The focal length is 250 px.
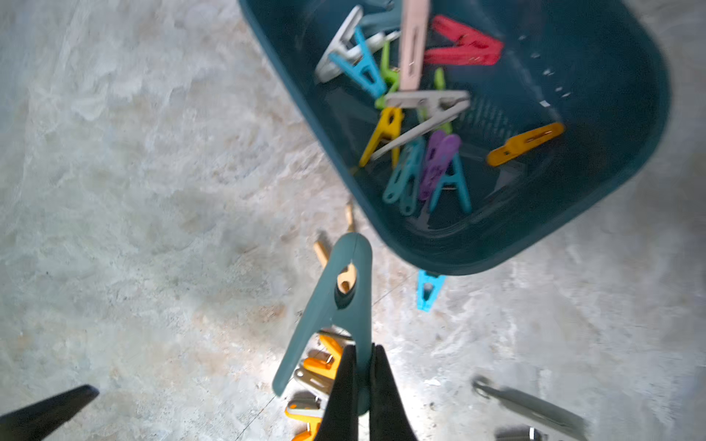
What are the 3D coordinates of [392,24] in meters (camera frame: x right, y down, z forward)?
(0.028, -0.140, 0.192)

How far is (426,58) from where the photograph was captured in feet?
0.626

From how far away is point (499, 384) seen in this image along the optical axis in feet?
0.611

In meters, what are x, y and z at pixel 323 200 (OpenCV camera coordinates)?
(-0.027, -0.014, 0.206)

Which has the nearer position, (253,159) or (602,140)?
(602,140)

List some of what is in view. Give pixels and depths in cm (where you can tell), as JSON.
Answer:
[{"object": "storage box", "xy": [477, 262], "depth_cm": 13.0}, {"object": "teal clothespin", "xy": [337, 305]}]

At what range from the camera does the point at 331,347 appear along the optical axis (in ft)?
0.645

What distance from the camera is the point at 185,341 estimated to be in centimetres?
21.8

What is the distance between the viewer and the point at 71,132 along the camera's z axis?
236 millimetres

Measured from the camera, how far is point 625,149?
0.138m

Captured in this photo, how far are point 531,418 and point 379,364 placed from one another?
0.184m

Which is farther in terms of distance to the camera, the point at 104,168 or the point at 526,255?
the point at 104,168

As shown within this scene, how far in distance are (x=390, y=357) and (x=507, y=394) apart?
0.089m

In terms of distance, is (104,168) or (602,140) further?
(104,168)

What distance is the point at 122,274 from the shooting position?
0.226 m

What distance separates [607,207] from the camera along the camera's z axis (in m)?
0.180

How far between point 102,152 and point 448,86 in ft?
1.032

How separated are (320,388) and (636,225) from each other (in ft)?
0.859
